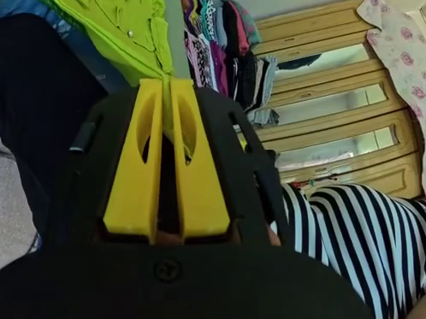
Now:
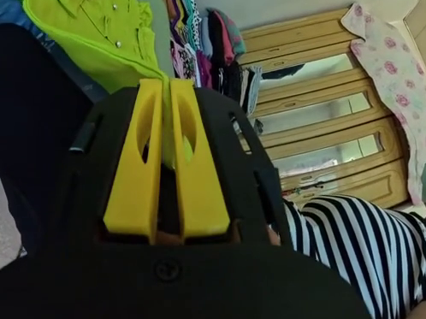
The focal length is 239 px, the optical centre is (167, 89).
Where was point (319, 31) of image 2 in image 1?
[335, 20]
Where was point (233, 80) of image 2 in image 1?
[247, 70]
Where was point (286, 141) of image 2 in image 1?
[302, 132]
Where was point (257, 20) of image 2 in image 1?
[271, 10]
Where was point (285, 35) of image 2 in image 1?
[300, 24]
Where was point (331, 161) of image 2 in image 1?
[347, 153]
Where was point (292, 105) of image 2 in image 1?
[307, 96]
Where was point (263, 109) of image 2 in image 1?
[279, 100]
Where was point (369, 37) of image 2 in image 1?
[385, 27]
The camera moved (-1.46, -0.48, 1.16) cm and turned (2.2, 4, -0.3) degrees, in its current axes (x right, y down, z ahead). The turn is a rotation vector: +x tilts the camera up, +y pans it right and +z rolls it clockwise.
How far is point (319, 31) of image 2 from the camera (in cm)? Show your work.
Match in image 1: (335, 20)
Lens distortion: too large to triangulate
Depth ≈ 204.7 cm
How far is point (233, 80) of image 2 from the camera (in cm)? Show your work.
Match in image 1: (247, 70)
Lens distortion: small
Without the rotation = (247, 70) rotated by (-2.2, -4, 0.3) degrees = (229, 80)
Shift in x = 229 − 233 = -4 px, too small to triangulate
Depth ≈ 179.9 cm
